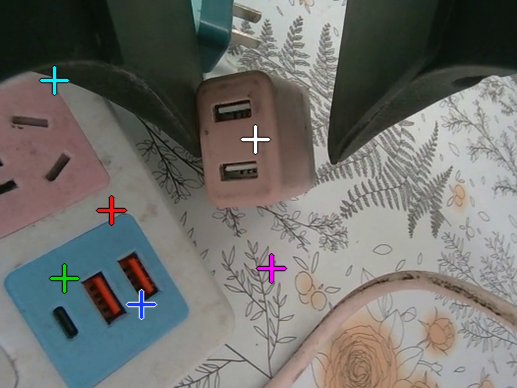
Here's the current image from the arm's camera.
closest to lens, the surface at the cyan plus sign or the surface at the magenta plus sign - the surface at the cyan plus sign
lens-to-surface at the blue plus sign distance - 10cm
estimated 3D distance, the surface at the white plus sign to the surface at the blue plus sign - 6cm
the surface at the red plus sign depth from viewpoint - 10cm
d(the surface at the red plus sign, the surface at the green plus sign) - 2cm
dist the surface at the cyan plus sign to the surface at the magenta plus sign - 10cm
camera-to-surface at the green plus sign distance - 10cm
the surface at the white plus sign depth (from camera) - 11cm
